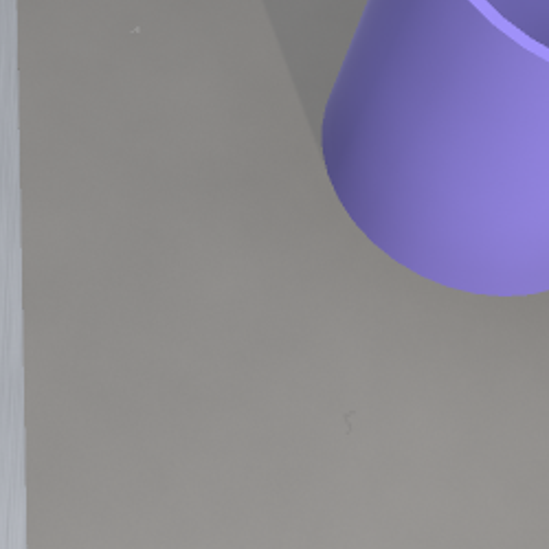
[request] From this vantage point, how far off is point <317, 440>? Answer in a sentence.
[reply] Looking through the camera, point <317, 440> is about 25.8 cm away.
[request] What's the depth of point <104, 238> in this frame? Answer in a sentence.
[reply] The camera sees point <104, 238> at a depth of 27.3 cm.
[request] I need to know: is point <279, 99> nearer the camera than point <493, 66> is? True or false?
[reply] false
